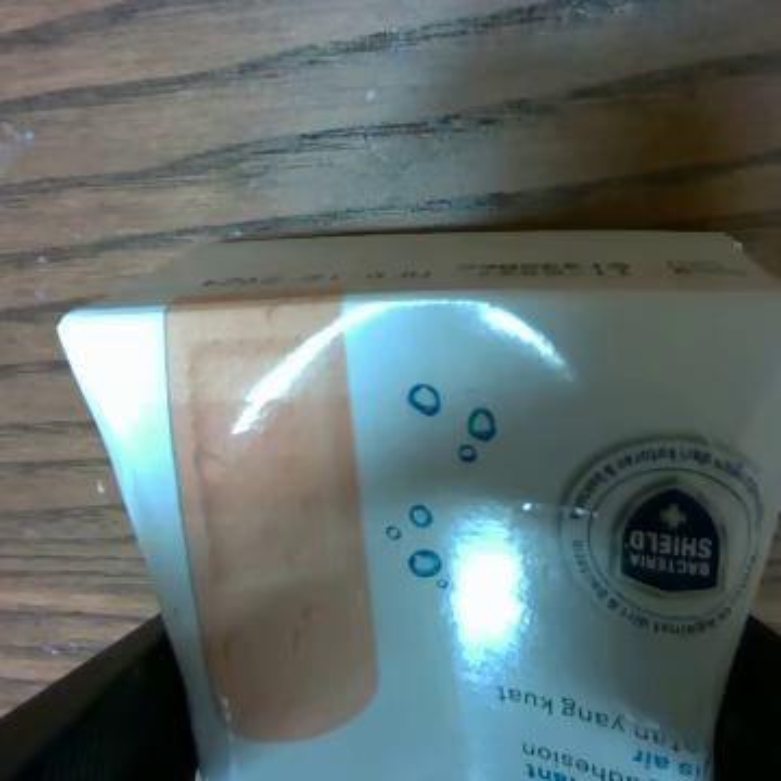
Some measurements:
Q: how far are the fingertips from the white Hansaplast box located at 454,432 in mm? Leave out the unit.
42
